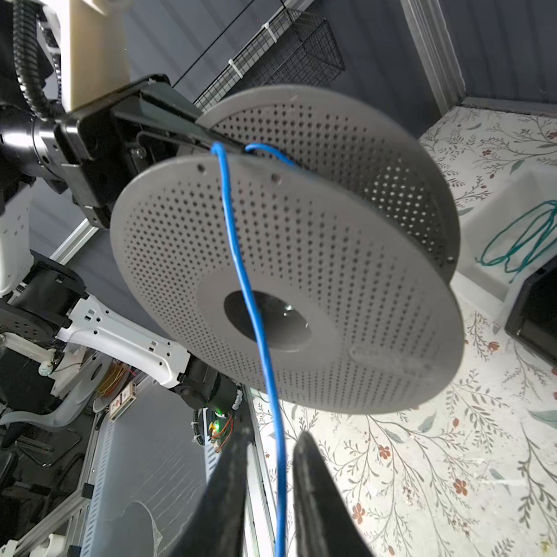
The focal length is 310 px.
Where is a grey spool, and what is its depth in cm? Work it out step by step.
Location: (338, 136)
Opposite edges: (247, 91), (458, 225)
Size in pixels = √((458 − 247)² + (225 − 91)²) = 250 px
True size ≈ 12.8 cm
Distance from the camera = focal length × true size ÷ size in pixels = 310 × 12.8 ÷ 250 = 15.9 cm
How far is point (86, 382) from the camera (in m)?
1.01
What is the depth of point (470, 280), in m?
0.41
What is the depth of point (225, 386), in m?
0.59
